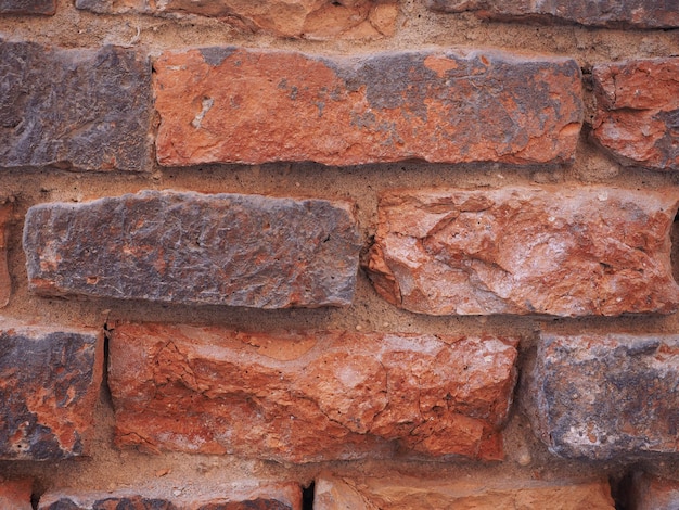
Estimate the actual length of the weathered brick near column 366, row 106. No need to be exact.
Answer: It's 0.23 metres long.
